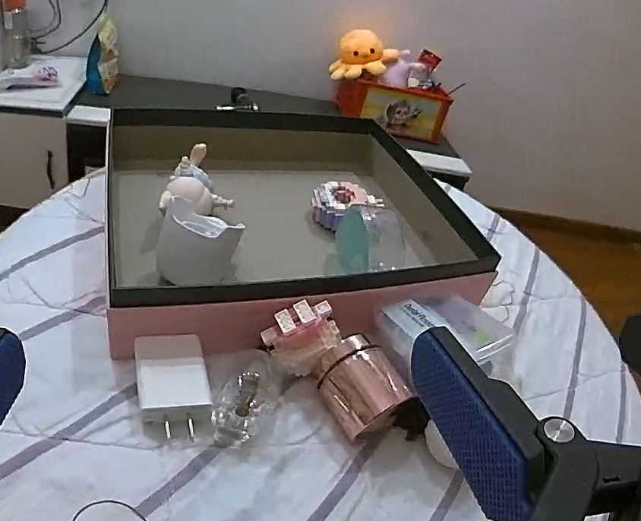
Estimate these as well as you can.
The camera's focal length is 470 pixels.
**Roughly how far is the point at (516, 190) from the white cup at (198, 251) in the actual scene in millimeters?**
1922

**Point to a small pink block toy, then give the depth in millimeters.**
(298, 333), 263 mm

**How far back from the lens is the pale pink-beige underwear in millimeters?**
Not in frame.

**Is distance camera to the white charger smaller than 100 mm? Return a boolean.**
False

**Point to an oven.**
Oven not found.

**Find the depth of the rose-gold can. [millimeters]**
257

